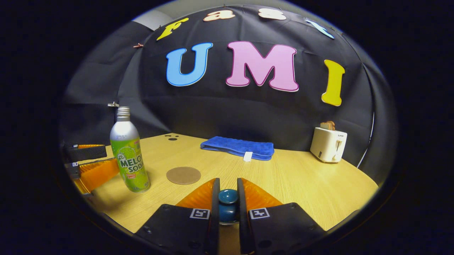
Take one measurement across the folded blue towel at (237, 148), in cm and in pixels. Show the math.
Real size ≈ 37.1 cm
Endpoints: (200, 144), (273, 153)
Size in pixels = √((273 - 200)² + (153 - 144)²) = 74 px
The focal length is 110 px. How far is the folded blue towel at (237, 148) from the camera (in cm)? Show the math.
Depth = focal length × real size / size in pixels = 110 × 37.1 / 74 = 55.1 cm
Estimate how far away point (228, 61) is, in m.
0.552
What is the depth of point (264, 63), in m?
0.498
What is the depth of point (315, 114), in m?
0.504
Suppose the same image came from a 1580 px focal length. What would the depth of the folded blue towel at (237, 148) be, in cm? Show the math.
Depth = focal length × real size / size in pixels = 1580 × 37.1 / 74 = 792.1 cm
